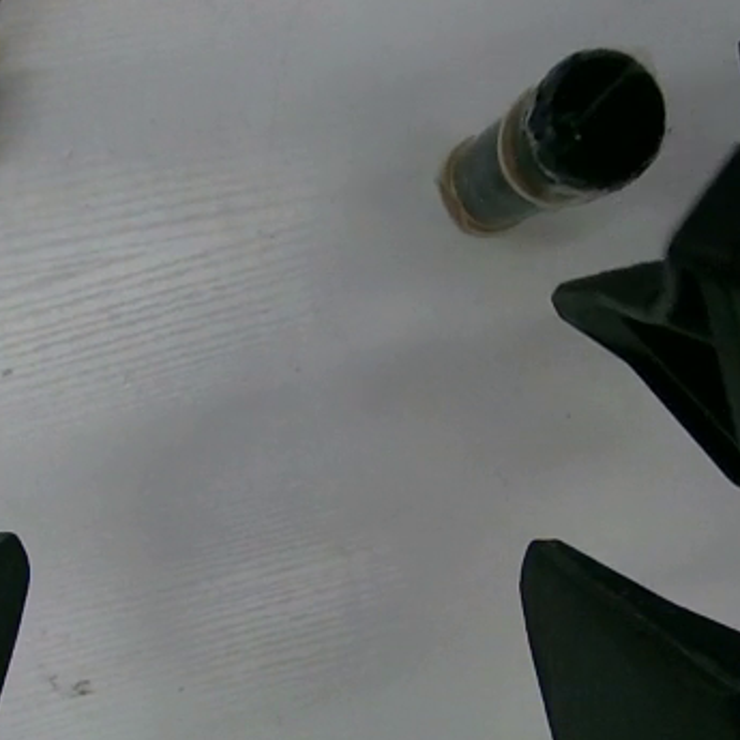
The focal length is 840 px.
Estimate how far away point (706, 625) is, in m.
0.101
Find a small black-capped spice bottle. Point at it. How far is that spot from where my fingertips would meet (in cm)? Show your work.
Where the fingertips would meet: at (273, 553), depth ≈ 14.9 cm
Small black-capped spice bottle: at (582, 134), depth ≈ 24.1 cm
Ahead = object depth − fingertip depth = 24.1 − 14.9 = 9.2 cm
Right of the fingertips ≈ 8.6 cm
Down from the fingertips ≈ -11.1 cm
Straight-line distance = √(ahead² + right² + down²) = √(9.2² + 8.6² + (-11.1)²) = 16.8 cm
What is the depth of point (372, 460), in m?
0.347
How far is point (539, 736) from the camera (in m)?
0.371
